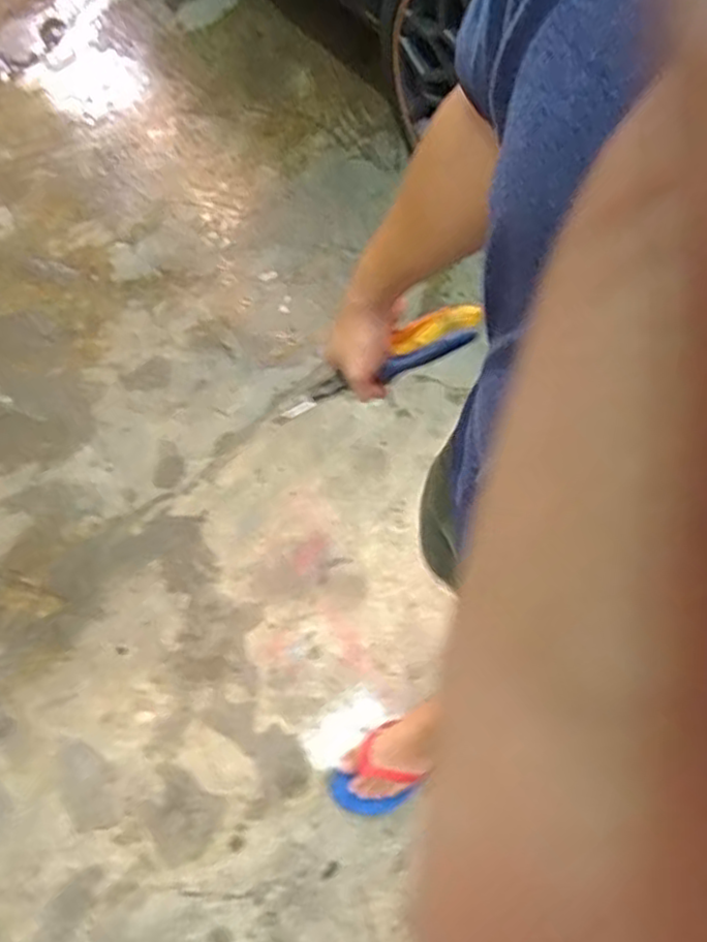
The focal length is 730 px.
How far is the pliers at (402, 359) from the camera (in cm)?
76.7
